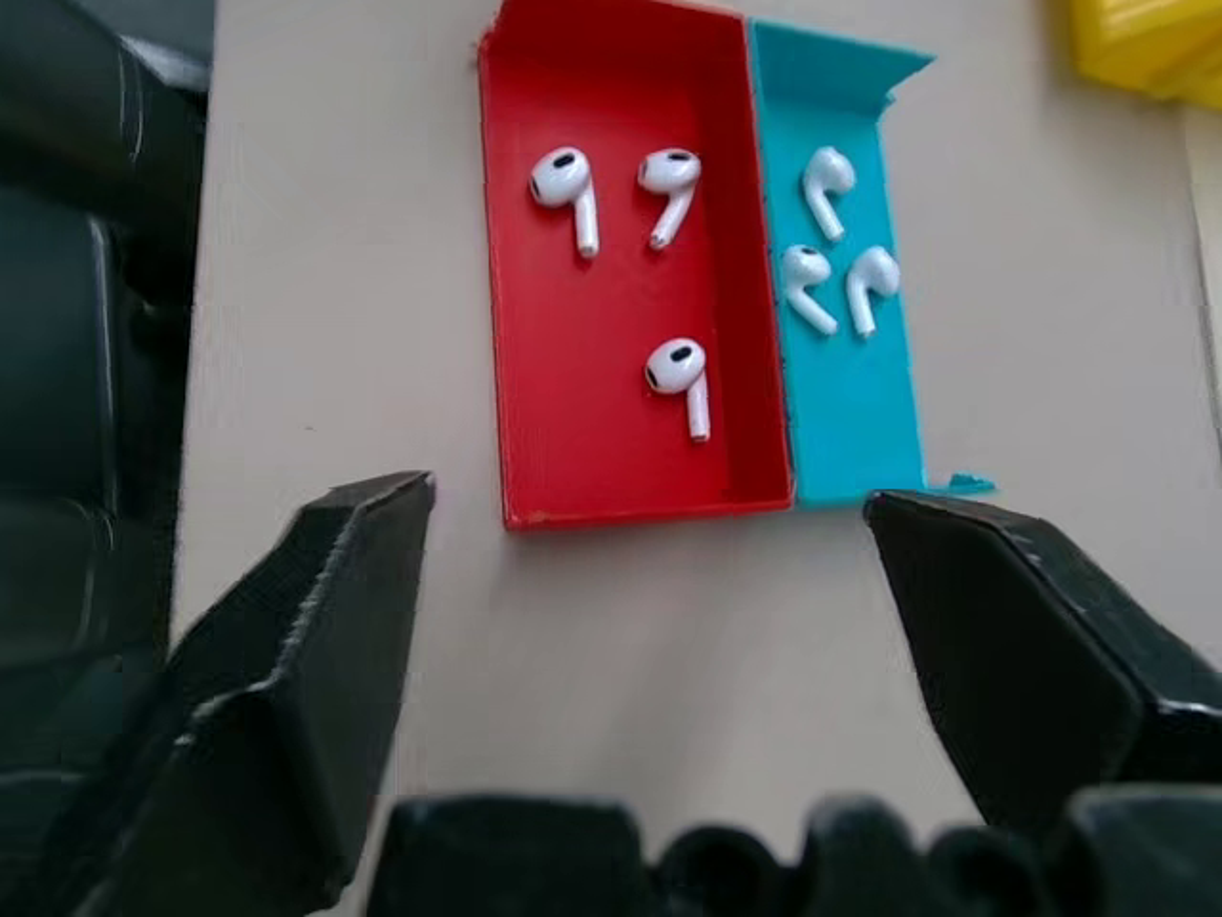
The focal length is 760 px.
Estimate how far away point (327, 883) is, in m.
0.067
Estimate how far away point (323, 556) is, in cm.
6.8
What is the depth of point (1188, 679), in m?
0.059
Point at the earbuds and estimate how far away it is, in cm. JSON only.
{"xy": [669, 190], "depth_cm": 23.2}
